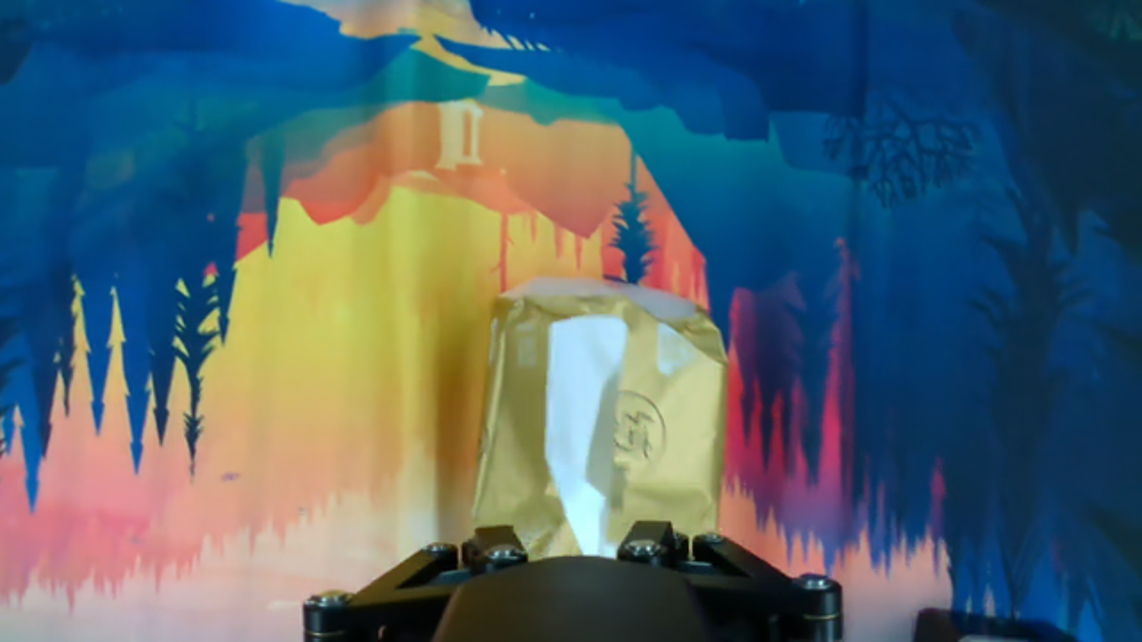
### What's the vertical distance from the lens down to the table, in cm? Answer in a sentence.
The camera is 36.2 cm above the table.

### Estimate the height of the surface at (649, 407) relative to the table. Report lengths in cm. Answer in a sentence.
The surface at (649, 407) is 5.2 cm above the table.

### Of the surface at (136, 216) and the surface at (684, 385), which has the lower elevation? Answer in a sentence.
Of the surface at (136, 216) and the surface at (684, 385), the surface at (136, 216) is lower.

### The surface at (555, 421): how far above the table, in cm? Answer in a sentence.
Relative to the table, the height of the surface at (555, 421) is 5.4 cm.

